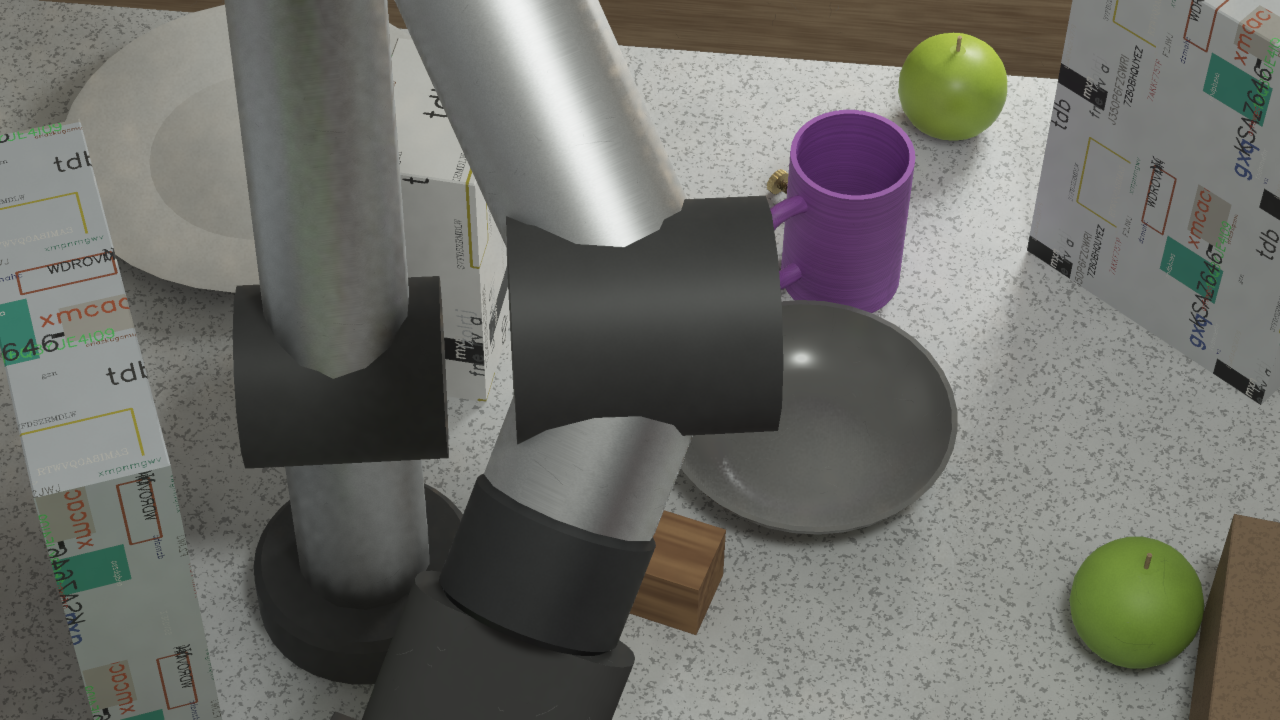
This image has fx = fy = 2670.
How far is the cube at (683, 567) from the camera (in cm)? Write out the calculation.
Physical size: about 5.4 cm
Edges: (666, 625), (698, 521)
Size in the image = sqrt((698 - 666)^2 + (625 - 521)^2) = 109 px
Distance from the camera = focal length * physical size / size in the image = 2670 * 5.4 / 109 = 132.3 cm
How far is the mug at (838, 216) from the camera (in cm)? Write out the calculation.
Physical size: about 10.4 cm
Edges: (827, 301), (852, 110)
Size in the image = sqrt((852 - 827)^2 + (301 - 110)^2) = 193 px
Distance from the camera = focal length * physical size / size in the image = 2670 * 10.4 / 193 = 143.9 cm
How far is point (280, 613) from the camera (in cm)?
129.1
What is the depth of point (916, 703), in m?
1.303
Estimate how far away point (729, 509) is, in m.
1.335
